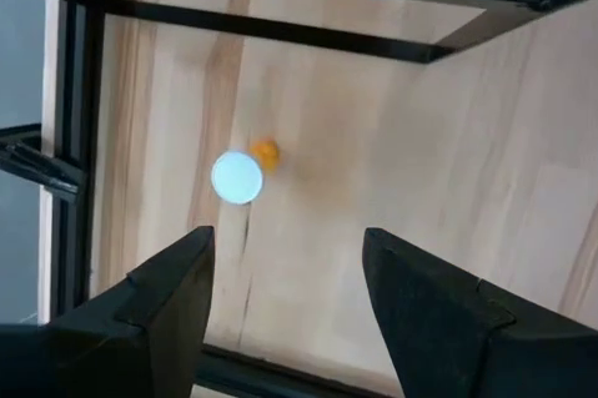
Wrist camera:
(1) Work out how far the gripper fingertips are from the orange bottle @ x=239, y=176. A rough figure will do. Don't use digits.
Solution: Nine centimetres
